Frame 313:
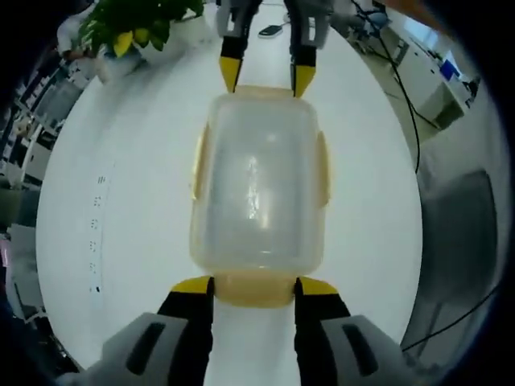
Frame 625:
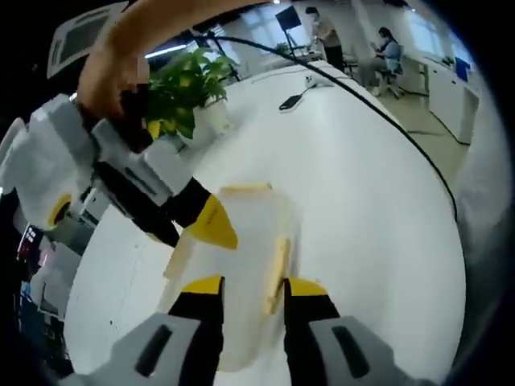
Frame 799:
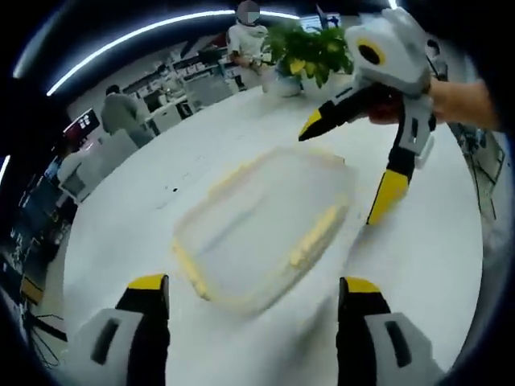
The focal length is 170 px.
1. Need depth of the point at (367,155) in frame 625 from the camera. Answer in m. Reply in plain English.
Around 0.239 m.
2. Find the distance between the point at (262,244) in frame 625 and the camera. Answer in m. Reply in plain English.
Maybe 0.212 m.
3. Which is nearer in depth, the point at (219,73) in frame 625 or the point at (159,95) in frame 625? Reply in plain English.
Pretty sure it's the point at (159,95) in frame 625.
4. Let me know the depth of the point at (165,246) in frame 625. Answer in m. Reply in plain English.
The camera is 0.283 m from the point at (165,246) in frame 625.
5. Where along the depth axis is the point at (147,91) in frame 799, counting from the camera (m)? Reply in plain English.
Looks like 3.341 m.
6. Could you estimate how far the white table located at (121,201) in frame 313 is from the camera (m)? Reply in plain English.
Maybe 0.213 m.
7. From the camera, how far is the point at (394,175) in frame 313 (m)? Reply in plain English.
That's 0.210 m.
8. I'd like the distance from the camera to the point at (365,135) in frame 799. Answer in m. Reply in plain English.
Around 0.313 m.
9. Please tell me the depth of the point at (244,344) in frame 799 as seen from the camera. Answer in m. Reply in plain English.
Looks like 0.121 m.
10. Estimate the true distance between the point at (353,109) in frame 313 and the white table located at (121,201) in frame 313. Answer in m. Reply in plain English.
That's roughly 0.434 m.
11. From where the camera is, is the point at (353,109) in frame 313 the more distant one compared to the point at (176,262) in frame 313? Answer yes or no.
Yes
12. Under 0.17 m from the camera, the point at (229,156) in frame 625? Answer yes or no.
No
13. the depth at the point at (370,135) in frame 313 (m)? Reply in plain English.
Its depth is about 0.228 m.
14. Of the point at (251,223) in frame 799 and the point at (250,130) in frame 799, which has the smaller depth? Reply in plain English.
The point at (251,223) in frame 799 is closest.
